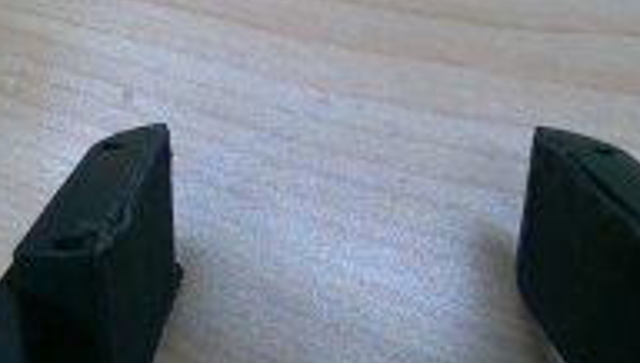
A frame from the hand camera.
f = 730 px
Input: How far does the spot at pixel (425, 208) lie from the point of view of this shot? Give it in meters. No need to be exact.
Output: 0.12
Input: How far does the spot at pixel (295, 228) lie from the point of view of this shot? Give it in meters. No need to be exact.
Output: 0.11
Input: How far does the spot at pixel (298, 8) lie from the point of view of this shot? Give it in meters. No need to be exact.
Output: 0.13
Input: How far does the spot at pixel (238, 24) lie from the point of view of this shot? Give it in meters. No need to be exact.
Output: 0.13
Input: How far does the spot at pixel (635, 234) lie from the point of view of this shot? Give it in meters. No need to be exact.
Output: 0.07
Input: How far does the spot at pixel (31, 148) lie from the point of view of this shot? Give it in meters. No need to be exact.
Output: 0.12
